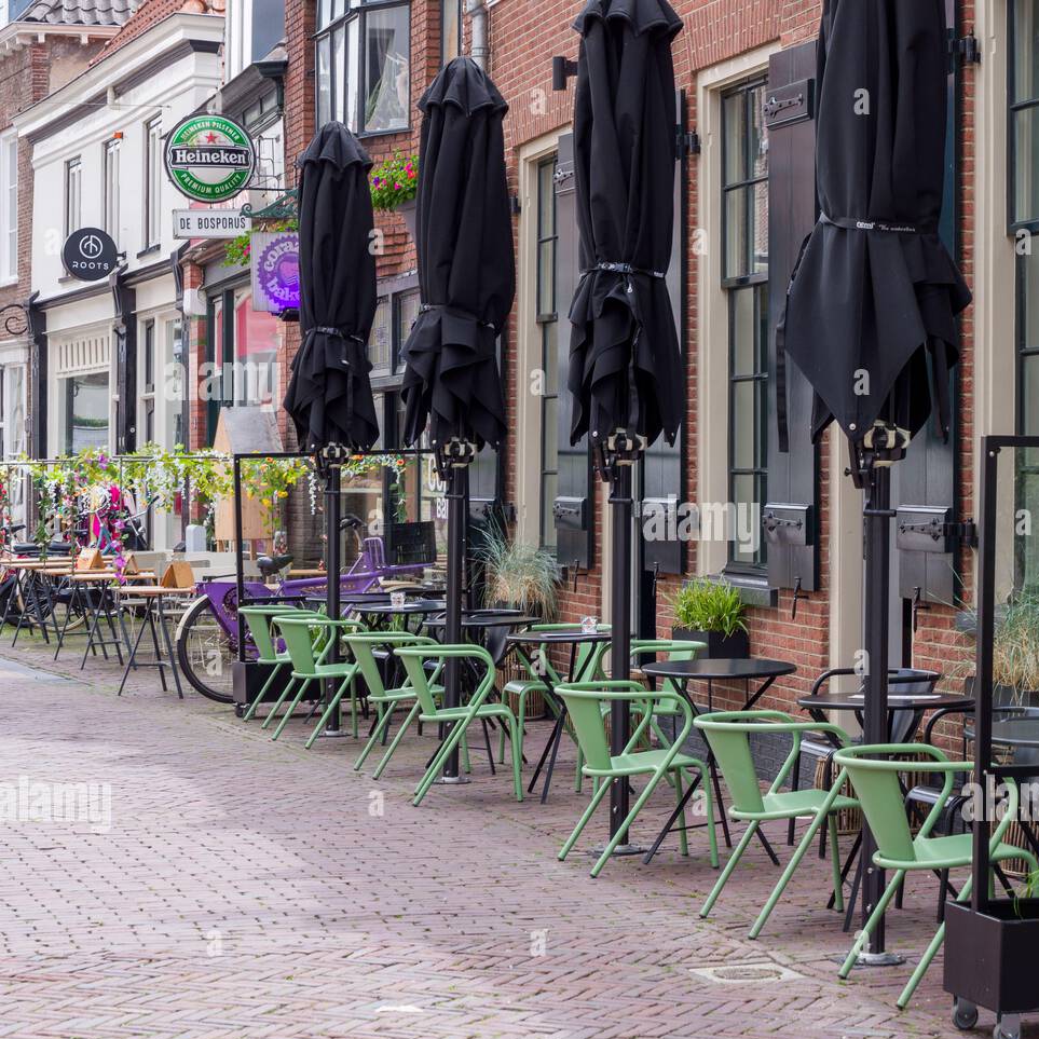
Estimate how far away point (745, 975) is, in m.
6.941
